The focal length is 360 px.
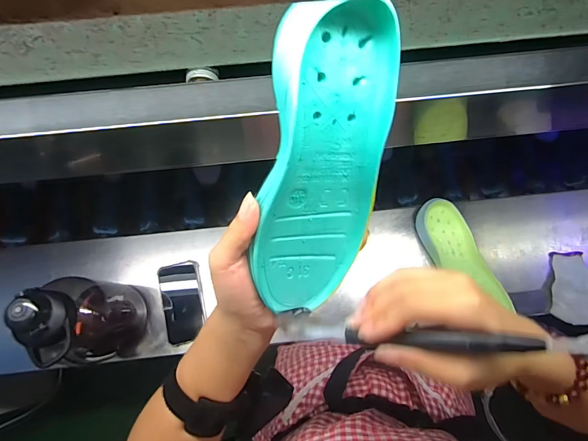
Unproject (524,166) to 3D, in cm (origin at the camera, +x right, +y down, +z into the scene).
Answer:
(53.8, -12.6, 79.3)

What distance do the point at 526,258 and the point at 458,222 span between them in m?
0.165

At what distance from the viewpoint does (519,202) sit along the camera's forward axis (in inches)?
27.87

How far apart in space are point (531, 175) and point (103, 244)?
3.141 feet

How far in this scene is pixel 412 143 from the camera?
780 millimetres

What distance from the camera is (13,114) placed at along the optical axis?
1.164ft

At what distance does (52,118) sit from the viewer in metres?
0.349

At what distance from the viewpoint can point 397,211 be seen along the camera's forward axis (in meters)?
0.741

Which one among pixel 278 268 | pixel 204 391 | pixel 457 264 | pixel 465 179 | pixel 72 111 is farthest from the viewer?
pixel 465 179

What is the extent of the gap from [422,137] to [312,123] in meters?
0.625

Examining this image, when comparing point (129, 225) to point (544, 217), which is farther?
point (129, 225)

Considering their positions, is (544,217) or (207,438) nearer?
(207,438)

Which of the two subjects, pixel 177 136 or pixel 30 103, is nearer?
pixel 30 103

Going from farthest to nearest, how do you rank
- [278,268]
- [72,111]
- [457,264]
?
1. [457,264]
2. [72,111]
3. [278,268]

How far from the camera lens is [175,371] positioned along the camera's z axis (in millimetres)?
313

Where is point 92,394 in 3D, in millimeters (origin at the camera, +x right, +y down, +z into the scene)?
(-715, 624, 1357)

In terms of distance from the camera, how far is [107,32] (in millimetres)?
375

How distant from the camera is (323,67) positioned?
0.213 m

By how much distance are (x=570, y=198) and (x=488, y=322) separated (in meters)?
0.707

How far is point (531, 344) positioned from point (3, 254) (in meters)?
1.015

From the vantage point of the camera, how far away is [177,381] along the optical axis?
1.006 feet

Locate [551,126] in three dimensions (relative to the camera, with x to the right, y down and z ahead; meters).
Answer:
(0.581, -0.212, 0.761)

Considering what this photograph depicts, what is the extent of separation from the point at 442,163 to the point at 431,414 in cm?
53.3
